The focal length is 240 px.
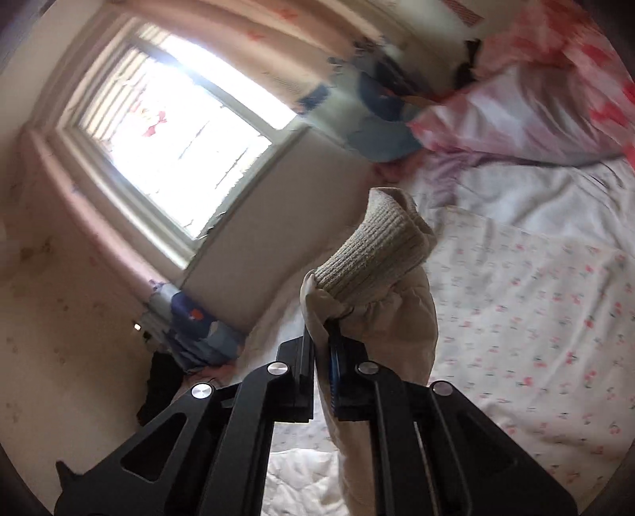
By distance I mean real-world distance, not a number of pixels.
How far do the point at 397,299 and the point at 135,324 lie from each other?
145.6cm

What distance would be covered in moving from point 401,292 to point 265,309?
3.186 feet

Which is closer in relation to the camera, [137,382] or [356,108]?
[356,108]

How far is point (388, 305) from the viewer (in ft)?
0.340

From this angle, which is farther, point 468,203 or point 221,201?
point 221,201

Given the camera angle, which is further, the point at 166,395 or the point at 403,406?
the point at 166,395

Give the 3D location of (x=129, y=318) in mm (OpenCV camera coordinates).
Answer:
(-1036, 331, 1050)

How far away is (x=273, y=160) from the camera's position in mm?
905

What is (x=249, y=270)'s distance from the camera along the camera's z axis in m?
1.005

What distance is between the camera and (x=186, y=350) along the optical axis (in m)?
1.001

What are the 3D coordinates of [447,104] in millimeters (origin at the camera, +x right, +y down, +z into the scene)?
(300, -351, 409)

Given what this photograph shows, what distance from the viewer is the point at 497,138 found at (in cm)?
31.8

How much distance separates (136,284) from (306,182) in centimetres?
86.3

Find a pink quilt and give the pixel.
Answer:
(535, 103)

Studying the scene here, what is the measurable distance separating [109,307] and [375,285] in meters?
1.548

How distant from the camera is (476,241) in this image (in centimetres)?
36.7

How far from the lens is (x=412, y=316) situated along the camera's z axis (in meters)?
0.105

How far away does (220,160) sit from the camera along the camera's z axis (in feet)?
3.458
